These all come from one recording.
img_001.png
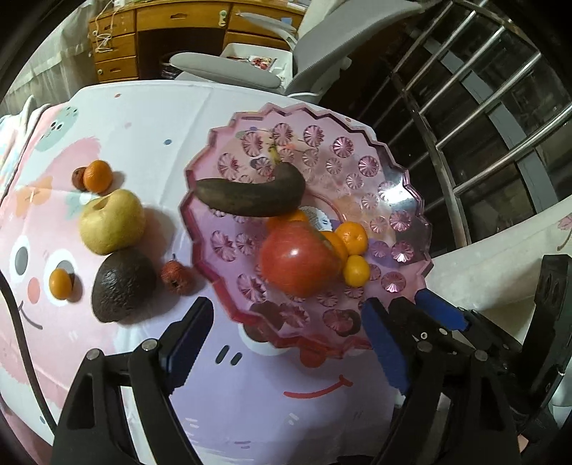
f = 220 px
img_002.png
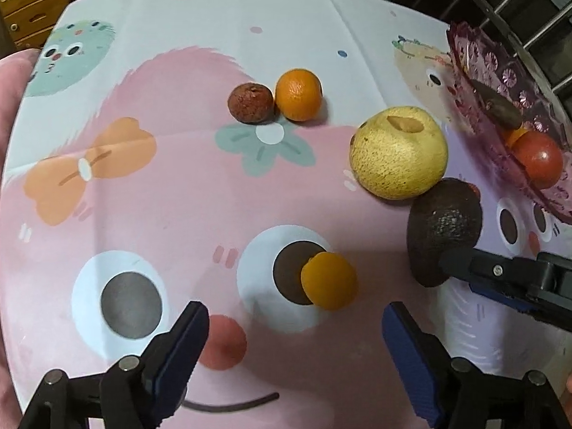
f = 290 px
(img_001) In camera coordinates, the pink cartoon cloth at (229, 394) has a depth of 180 mm.
